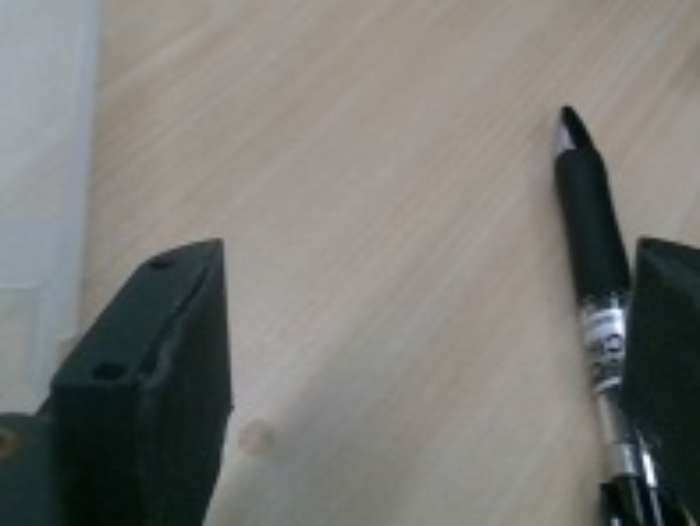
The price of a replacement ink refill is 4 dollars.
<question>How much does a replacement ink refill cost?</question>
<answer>A replacement ink refill costs 4 dollars.</answer>
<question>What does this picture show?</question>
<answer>It shows the two dark jaws of an open gripper over a light wood-grain surface, with a black and silver pen on the right and the edge of something translucent on the left.</answer>
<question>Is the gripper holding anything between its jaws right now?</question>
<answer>No, the gripper's jaws are open and there is nothing gripped between them.</answer>
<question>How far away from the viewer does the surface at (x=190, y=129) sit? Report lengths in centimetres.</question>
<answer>It's about 17.2 cm away.</answer>
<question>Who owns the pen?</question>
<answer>The photo can't tell me who owns the pen.</answer>
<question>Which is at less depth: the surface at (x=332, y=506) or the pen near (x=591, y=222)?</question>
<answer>The nearer one is the surface at (x=332, y=506).</answer>
